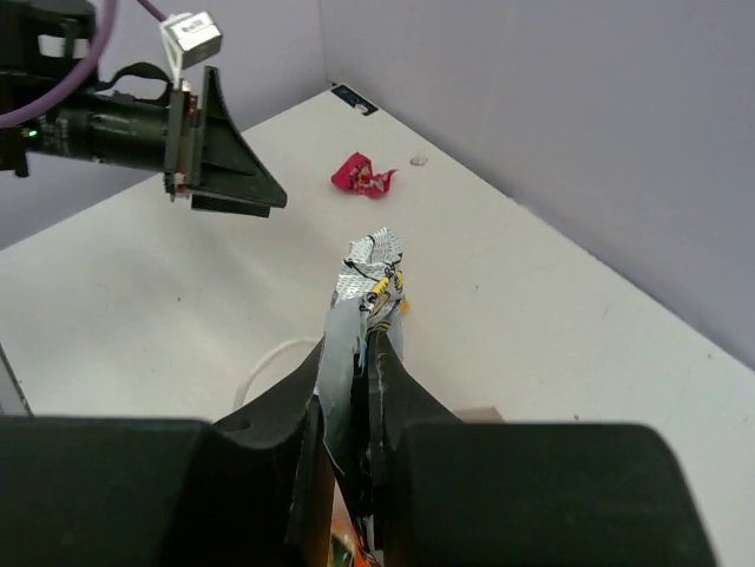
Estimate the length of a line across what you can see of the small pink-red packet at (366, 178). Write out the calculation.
True span ≈ 9.4 cm
Endpoints: (339, 166), (390, 190)
Apparent span = sqrt((390 - 339)^2 + (190 - 166)^2) = 56 px
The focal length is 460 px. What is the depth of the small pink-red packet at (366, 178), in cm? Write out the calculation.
Distance from the camera = focal length * true span / apparent span = 460 * 9.4 / 56 = 77.2 cm
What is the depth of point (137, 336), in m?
0.599
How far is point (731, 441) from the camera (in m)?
0.525
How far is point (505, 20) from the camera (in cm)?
58.6
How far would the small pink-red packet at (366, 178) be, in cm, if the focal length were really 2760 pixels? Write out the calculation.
Distance from the camera = focal length * true span / apparent span = 2760 * 9.4 / 56 = 463.3 cm
